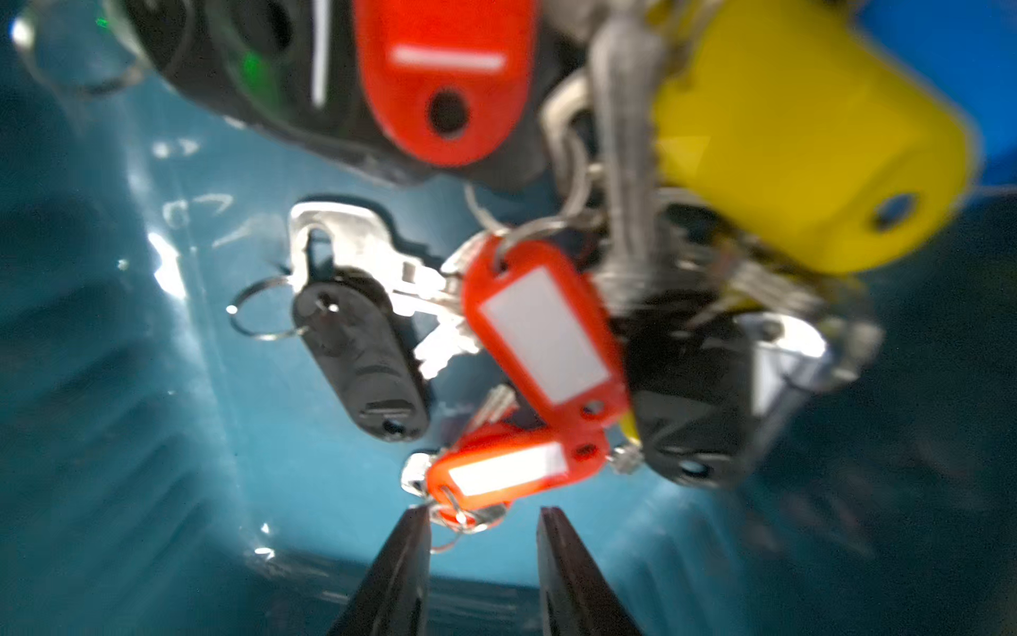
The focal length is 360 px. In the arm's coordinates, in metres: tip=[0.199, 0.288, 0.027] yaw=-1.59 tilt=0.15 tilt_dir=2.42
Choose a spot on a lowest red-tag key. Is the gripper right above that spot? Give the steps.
Lowest red-tag key: at (507, 467)
Spot straight below the gripper: (497, 505)
Gap right in the image ≈ 0.003 m
Gap up in the image ≈ 0.016 m
Image right, in the arm's axes = (cos(yaw), sin(yaw)) = (cos(-1.59), sin(-1.59)) = (-0.019, -1.000)
Image up, in the arm's axes = (-sin(yaw), cos(yaw)) = (1.000, -0.019)
Move = gap right * image right + gap up * image up = 0.003 * (-0.019, -1.000) + 0.016 * (1.000, -0.019) = (0.016, -0.003) m
New position = tip + move = (0.199, 0.288) + (0.016, -0.003) = (0.215, 0.285) m
Length of the move = sqrt(0.016^2 + (-0.003)^2) = 0.016 m
Lined up (within 0.02 m)? 0.016 < 0.02, so yes
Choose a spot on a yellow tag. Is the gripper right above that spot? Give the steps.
Yellow tag: at (798, 137)
Spot straight below the gripper: (497, 505)
Gap right in the image ≈ 0.038 m
Gap up in the image ≈ 0.088 m
Image right, in the arm's axes = (cos(yaw), sin(yaw)) = (cos(-1.59), sin(-1.59)) = (-0.019, -1.000)
Image up, in the arm's axes = (-sin(yaw), cos(yaw)) = (1.000, -0.019)
Move = gap right * image right + gap up * image up = 0.038 * (-0.019, -1.000) + 0.088 * (1.000, -0.019) = (0.087, -0.040) m
New position = tip + move = (0.199, 0.288) + (0.087, -0.040) = (0.286, 0.248) m
Length of the move = sqrt(0.087^2 + (-0.040)^2) = 0.096 m
Lined up (within 0.02 m)? 0.096 >= 0.02, so no
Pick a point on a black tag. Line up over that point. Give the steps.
Black tag: at (363, 358)
Spot straight below the gripper: (497, 505)
Gap right in the image ≈ -0.031 m
Gap up in the image ≈ 0.044 m
Image right, in the arm's axes = (cos(yaw), sin(yaw)) = (cos(-1.59), sin(-1.59)) = (-0.019, -1.000)
Image up, in the arm's axes = (-sin(yaw), cos(yaw)) = (1.000, -0.019)
Move = gap right * image right + gap up * image up = -0.031 * (-0.019, -1.000) + 0.044 * (1.000, -0.019) = (0.045, 0.030) m
New position = tip + move = (0.199, 0.288) + (0.045, 0.030) = (0.244, 0.318) m
Length of the move = sqrt(0.045^2 + 0.030^2) = 0.054 m
Lined up already (within 0.02 m)? 0.054 >= 0.02, so no
